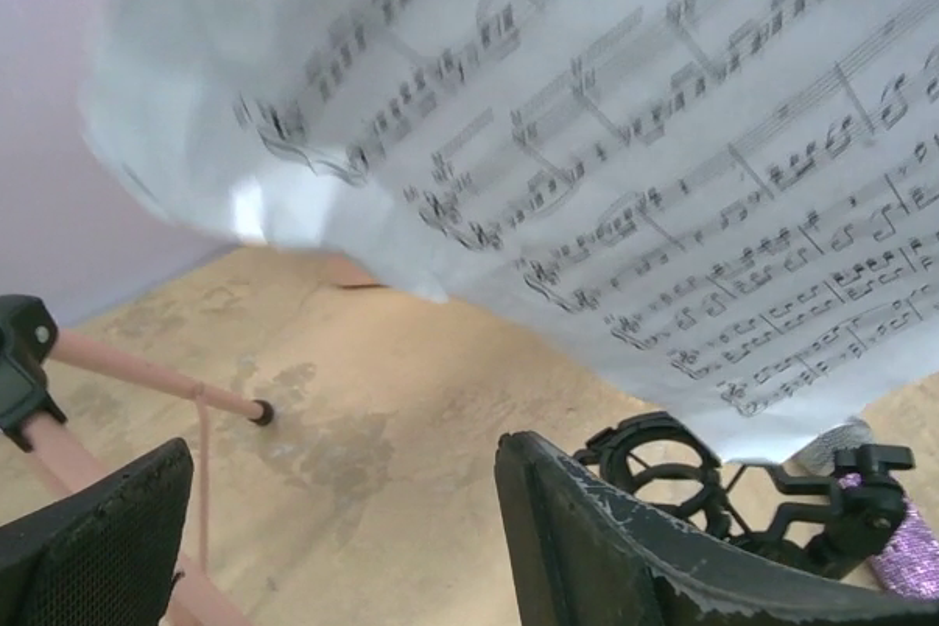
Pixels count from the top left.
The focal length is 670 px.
The image puts the sheet at (684, 158) at a depth of 154 millimeters.
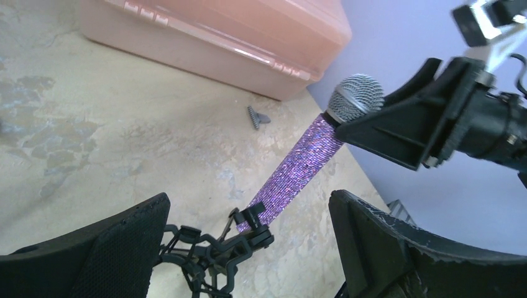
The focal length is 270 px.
The image puts the small black mic stand at (208, 254) at a depth of 210 millimeters.
